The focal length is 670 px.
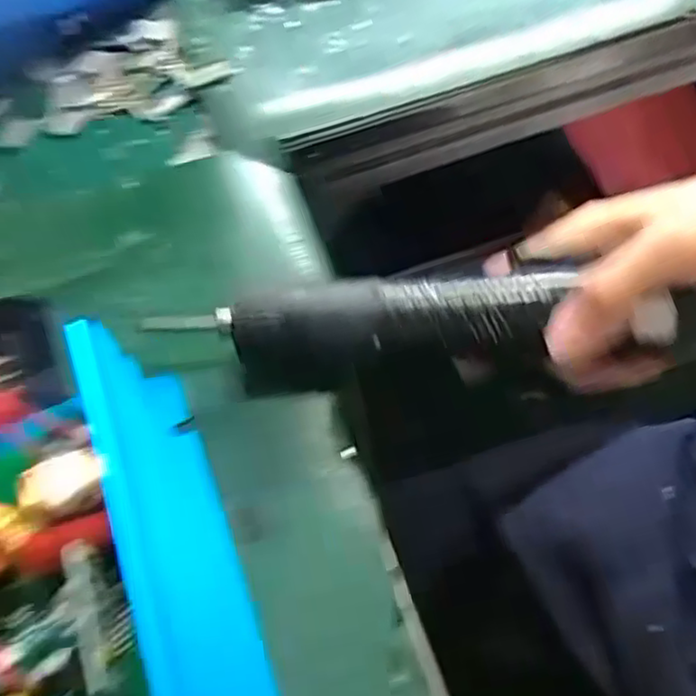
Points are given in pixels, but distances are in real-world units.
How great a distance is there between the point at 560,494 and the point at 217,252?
9.62 inches

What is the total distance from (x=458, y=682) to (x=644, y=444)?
0.593ft

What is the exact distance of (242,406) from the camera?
0.951ft

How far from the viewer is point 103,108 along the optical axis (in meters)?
0.40

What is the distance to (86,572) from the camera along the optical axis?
0.693 feet

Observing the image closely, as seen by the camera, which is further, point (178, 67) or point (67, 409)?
point (178, 67)

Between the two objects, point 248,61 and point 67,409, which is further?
point 248,61

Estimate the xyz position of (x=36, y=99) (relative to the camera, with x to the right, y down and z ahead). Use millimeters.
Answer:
(-185, -147, 398)

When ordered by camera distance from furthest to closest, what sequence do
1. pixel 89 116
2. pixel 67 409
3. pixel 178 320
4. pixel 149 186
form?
1. pixel 89 116
2. pixel 149 186
3. pixel 178 320
4. pixel 67 409

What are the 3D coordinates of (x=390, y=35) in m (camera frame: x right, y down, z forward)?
(0.026, -0.191, 0.409)

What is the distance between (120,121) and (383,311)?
8.48 inches

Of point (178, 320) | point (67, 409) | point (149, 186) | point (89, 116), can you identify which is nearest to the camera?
point (67, 409)

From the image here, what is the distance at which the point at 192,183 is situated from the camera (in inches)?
13.92

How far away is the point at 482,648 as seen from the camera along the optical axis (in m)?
0.42

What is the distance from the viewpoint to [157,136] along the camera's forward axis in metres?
0.38

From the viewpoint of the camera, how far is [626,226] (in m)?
0.28

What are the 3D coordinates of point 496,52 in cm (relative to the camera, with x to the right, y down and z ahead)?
(9.2, -18.4, 41.7)

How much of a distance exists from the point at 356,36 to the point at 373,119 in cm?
7.6

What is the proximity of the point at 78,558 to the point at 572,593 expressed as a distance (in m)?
0.29

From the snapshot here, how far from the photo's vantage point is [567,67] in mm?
389

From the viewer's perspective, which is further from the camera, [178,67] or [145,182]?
[178,67]

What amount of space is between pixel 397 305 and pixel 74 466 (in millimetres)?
135

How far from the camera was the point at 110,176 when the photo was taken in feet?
1.20
